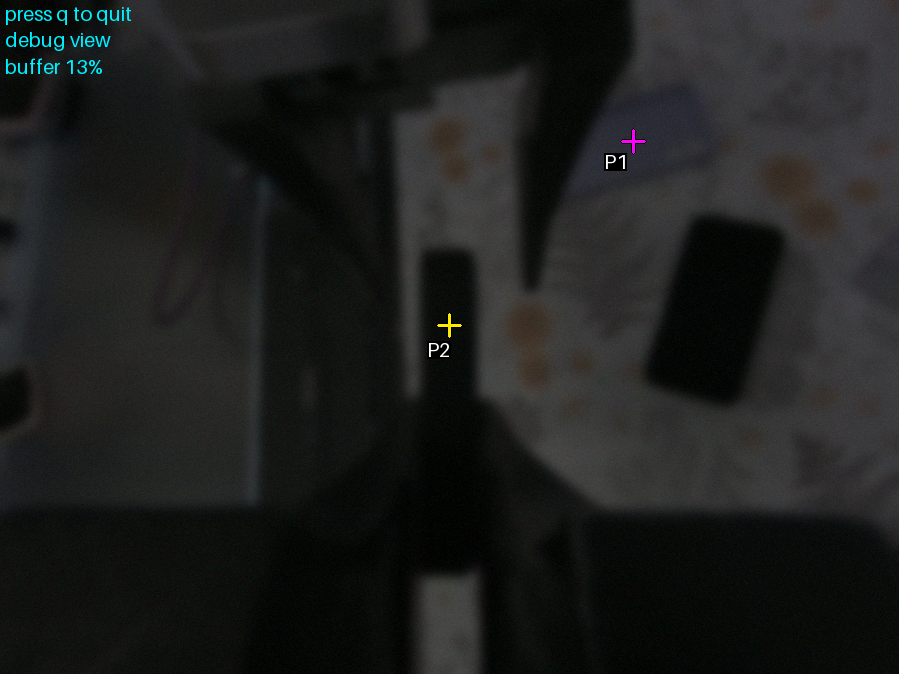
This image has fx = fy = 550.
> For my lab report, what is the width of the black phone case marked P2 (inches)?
0.4 inches
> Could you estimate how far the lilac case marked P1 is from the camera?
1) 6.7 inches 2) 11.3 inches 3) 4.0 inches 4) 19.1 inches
4
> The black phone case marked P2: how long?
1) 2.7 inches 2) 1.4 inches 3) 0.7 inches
1
